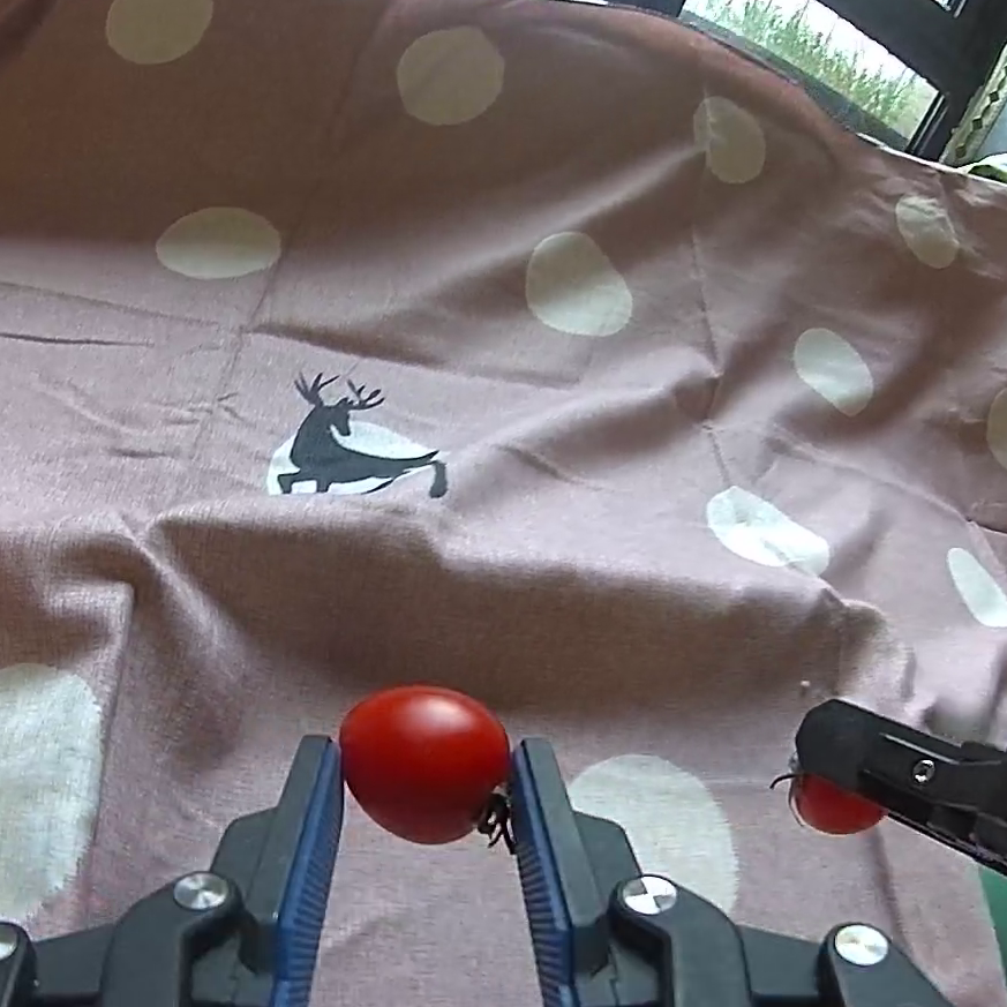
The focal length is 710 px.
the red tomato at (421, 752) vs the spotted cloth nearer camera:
red tomato
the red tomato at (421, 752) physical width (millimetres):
29
